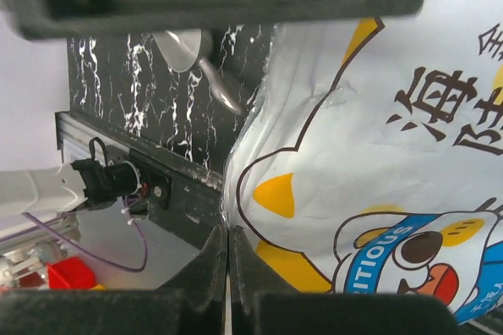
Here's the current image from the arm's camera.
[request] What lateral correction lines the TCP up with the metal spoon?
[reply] 6.6 centimeters left to line up with the metal spoon.
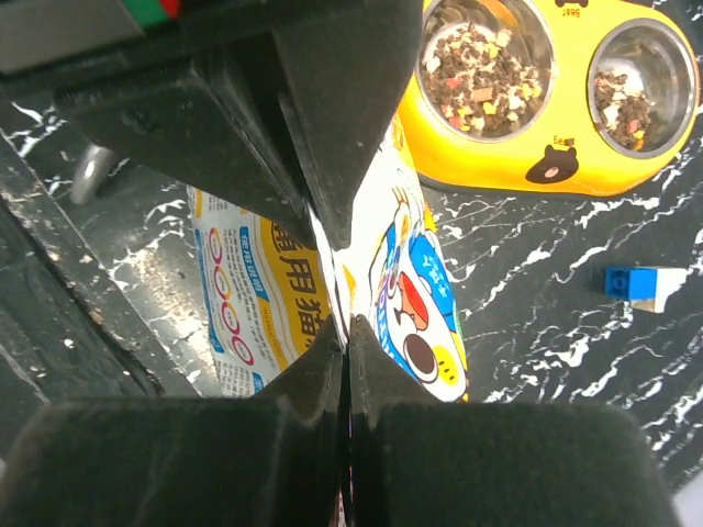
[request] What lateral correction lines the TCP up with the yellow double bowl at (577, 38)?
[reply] 21.1 centimeters right to line up with the yellow double bowl.
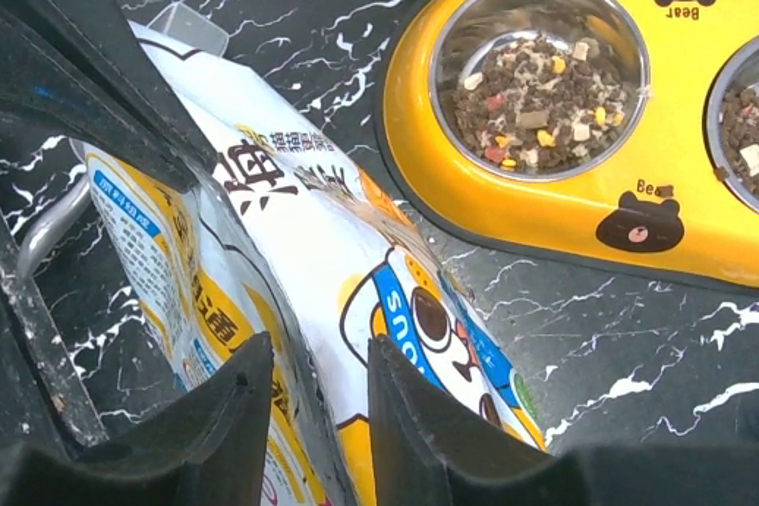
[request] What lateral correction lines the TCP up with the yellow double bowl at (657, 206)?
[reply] 21.1 centimeters right to line up with the yellow double bowl.
